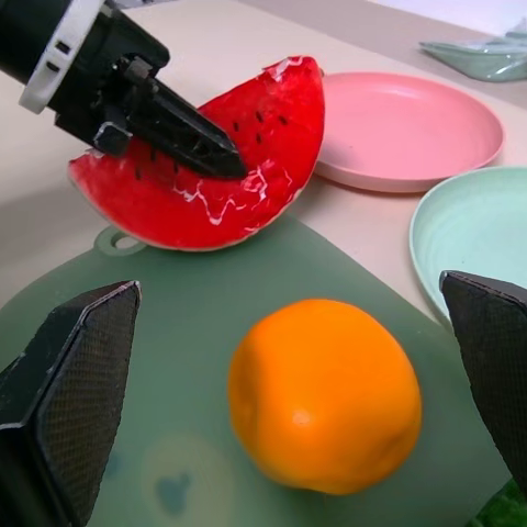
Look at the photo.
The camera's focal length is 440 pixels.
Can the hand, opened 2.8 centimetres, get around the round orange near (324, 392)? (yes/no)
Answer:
No.
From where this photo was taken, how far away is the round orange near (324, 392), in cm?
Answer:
15
